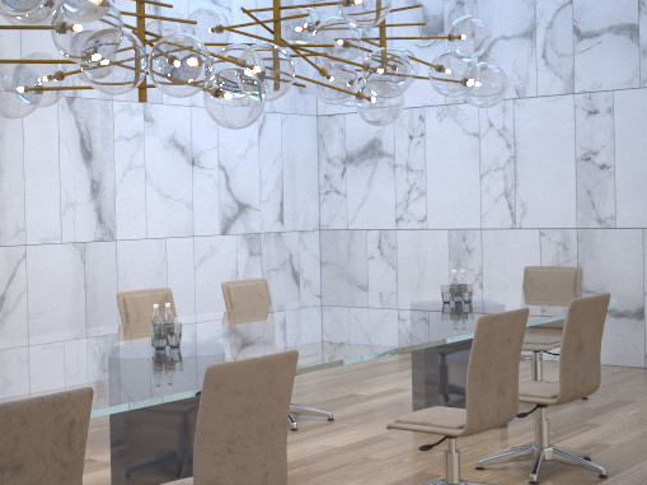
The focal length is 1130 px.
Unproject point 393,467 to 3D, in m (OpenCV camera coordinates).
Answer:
(0.40, 1.30, 6.56)

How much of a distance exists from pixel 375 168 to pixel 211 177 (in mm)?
1888

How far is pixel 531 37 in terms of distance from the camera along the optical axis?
1077cm

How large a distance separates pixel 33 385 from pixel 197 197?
6464mm

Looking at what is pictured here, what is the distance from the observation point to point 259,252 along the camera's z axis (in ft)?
38.0

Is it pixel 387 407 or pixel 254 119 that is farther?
pixel 387 407

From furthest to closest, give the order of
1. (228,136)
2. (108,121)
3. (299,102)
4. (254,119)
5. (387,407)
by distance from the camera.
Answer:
(299,102)
(228,136)
(108,121)
(387,407)
(254,119)

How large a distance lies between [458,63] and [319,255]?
6023 millimetres

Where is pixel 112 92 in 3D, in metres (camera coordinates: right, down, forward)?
(-0.89, -0.63, 4.72)

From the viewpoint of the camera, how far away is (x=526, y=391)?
6355 mm

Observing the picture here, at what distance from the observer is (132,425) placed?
5.32 m

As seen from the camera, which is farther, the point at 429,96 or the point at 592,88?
the point at 429,96

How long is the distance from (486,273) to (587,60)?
2259 millimetres

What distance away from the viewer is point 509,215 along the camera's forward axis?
36.1 feet

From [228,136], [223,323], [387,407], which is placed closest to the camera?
[223,323]

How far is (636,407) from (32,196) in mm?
5027

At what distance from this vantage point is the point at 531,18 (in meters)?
10.8

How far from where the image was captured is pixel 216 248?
1105 cm

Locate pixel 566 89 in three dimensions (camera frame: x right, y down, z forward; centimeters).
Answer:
(226, -142, 1058)

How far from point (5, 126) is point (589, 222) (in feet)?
17.4

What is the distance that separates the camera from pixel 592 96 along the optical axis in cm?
1043

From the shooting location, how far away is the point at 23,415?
3163 mm

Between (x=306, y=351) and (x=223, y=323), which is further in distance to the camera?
(x=223, y=323)
